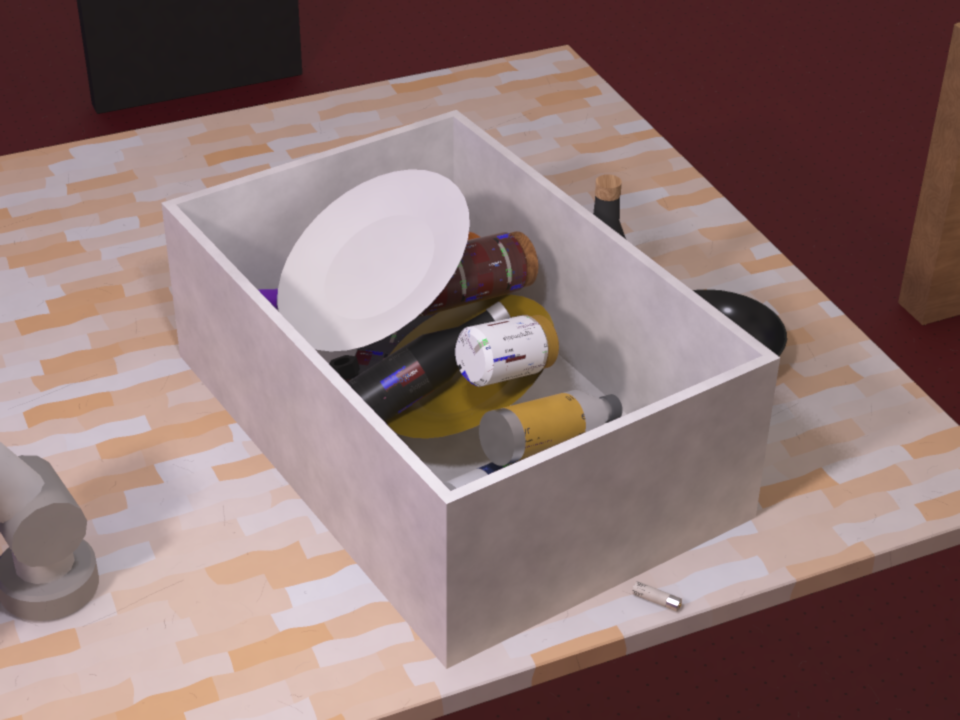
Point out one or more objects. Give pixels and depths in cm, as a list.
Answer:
- nut (345, 366): 196.5 cm
- bottle (416, 368): 185.1 cm

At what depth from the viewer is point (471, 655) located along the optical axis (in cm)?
166.6

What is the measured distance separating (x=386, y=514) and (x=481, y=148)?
575 mm

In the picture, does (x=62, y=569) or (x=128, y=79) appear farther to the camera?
(x=128, y=79)

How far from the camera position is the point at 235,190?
194.7cm

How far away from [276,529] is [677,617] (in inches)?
17.24

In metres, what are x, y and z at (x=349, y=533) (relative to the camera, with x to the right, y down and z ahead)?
(-0.136, 0.181, 1.756)

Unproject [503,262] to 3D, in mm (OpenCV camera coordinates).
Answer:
(27, -111, 1917)

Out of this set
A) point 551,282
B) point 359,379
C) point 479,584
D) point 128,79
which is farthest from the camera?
point 128,79

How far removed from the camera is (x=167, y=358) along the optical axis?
6.702 feet

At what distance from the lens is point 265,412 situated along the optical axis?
1852 mm

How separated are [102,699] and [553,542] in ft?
1.510

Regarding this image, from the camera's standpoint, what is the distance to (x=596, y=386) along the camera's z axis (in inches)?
78.84

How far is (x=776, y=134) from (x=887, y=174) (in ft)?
0.893

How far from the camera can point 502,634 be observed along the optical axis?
5.502ft

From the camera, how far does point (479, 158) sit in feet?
6.748

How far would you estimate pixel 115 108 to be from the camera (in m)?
3.787

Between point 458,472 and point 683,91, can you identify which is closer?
point 458,472
